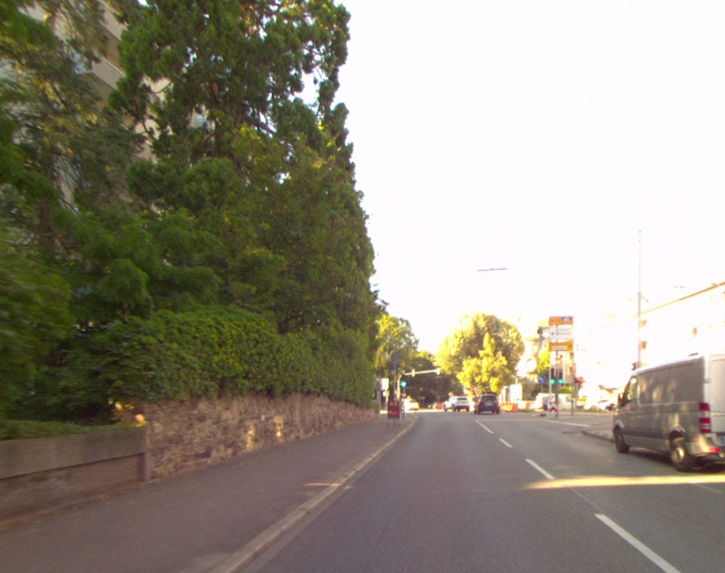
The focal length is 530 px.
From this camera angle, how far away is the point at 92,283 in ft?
45.5

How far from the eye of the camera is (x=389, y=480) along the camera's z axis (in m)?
10.2

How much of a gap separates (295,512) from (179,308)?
741 cm

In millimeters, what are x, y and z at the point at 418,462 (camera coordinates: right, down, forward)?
(1413, 4376, 12683)

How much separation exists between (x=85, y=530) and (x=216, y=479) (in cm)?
363

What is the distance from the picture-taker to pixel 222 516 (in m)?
7.11

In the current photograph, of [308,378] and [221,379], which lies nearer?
[221,379]

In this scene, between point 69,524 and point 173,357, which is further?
point 173,357

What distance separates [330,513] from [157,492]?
300 centimetres

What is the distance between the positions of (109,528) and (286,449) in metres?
8.54

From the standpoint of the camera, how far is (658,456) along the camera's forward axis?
12561 millimetres

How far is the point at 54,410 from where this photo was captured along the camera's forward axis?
1013 centimetres

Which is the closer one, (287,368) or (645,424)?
(645,424)

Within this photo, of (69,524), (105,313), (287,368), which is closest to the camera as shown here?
(69,524)

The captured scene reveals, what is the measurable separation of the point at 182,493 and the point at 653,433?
973cm

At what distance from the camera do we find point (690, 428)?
9024 mm

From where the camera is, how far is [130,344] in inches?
359

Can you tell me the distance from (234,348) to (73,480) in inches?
203

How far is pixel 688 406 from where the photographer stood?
9.26 m

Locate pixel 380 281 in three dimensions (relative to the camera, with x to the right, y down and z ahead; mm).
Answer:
(1922, -172, 46924)

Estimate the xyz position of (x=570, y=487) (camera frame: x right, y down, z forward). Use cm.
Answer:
(361, 342, 828)

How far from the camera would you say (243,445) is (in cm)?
1269

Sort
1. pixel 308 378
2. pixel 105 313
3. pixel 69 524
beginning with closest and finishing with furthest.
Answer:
pixel 69 524 → pixel 105 313 → pixel 308 378
